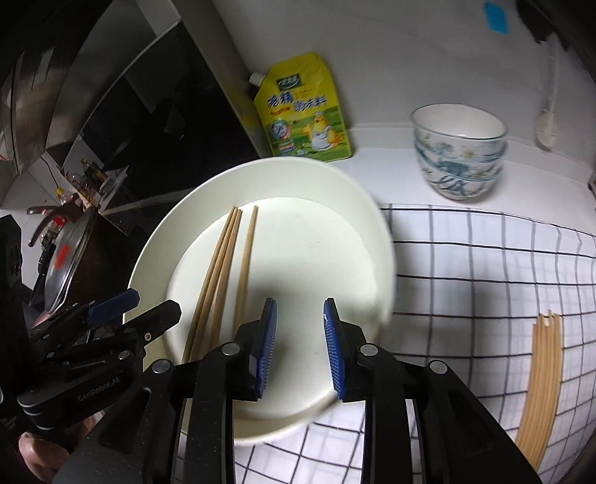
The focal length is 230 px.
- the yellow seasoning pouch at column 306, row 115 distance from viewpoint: 29.5 cm.
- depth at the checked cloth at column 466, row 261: 19.4 cm.
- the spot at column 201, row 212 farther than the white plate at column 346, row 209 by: 6.6 cm.
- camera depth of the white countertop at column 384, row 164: 30.6 cm.
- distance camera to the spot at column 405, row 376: 6.8 cm.
